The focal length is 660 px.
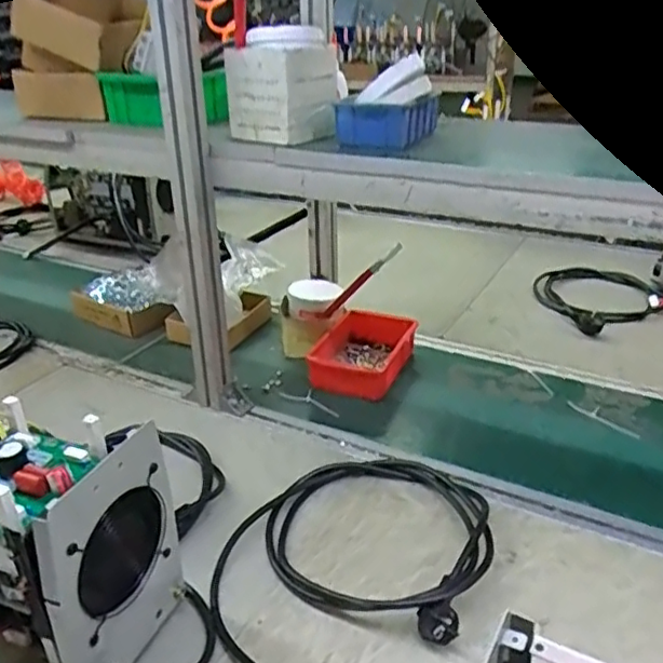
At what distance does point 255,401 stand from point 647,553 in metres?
0.578

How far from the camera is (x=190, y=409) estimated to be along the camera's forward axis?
103.6cm

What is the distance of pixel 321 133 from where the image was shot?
84.5cm

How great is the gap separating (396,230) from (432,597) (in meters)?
1.170

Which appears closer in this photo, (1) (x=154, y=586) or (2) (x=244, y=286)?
(1) (x=154, y=586)

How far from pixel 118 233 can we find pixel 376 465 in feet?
3.668

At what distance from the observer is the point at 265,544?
0.760 m

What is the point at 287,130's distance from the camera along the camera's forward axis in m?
0.814

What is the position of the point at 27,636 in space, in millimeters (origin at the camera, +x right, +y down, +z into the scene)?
(-293, 294, 638)

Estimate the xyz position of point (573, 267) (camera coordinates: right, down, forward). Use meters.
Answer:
(0.551, -0.146, 1.506)

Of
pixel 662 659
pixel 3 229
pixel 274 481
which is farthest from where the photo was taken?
pixel 3 229

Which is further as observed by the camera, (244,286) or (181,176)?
(244,286)

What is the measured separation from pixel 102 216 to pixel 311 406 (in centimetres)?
91.9

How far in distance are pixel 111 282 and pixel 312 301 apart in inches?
17.00

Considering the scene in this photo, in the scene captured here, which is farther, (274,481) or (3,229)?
(3,229)

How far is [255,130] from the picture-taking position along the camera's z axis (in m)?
0.837

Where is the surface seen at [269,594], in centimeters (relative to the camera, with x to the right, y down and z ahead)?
(-6.6, 27.9, 70.2)

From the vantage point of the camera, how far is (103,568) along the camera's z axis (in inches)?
21.72

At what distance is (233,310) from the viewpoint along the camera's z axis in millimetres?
1210

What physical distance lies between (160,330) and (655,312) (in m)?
0.953

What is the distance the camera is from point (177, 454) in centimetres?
88.2

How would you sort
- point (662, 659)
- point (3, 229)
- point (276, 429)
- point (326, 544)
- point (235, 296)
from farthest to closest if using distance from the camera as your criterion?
point (3, 229), point (235, 296), point (276, 429), point (326, 544), point (662, 659)

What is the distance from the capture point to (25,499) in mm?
575
